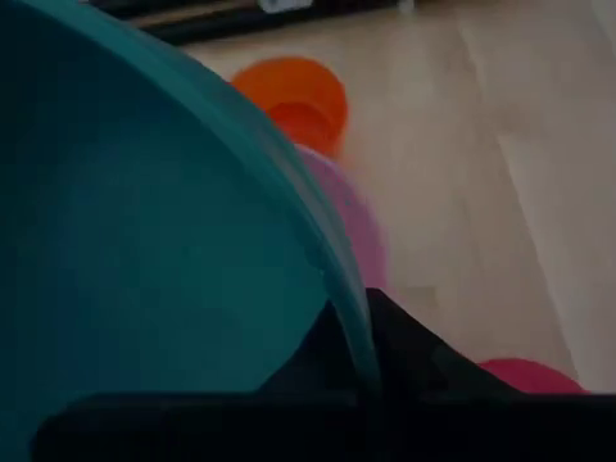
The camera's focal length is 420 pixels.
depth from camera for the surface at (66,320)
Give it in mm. The depth is 146mm.
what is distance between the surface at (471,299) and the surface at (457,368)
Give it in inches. roughly 10.9in
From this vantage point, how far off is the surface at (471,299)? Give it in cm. Somewhere near 31.7cm.
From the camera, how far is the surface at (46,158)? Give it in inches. About 5.0in from the camera.
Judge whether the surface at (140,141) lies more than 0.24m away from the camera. no
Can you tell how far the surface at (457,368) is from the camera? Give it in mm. Depth: 64mm.
